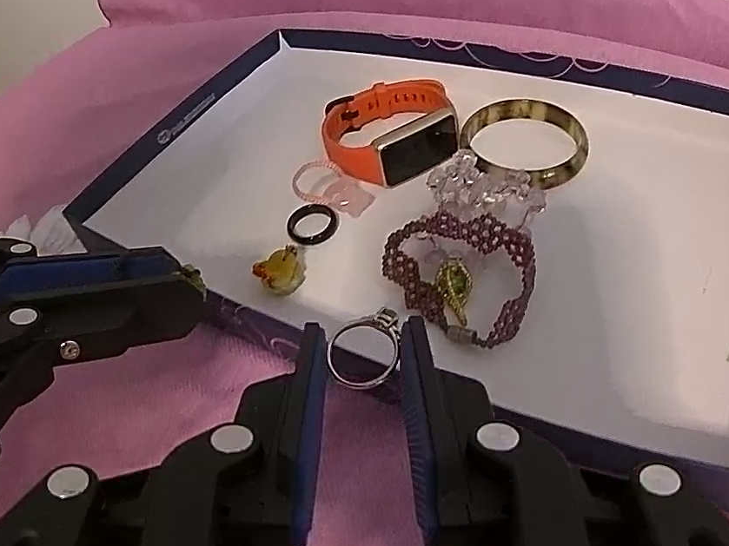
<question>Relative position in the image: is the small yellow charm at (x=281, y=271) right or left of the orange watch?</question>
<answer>Left.</answer>
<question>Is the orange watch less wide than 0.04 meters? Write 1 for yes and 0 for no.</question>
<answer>0</answer>
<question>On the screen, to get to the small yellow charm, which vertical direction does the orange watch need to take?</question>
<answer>Down.</answer>
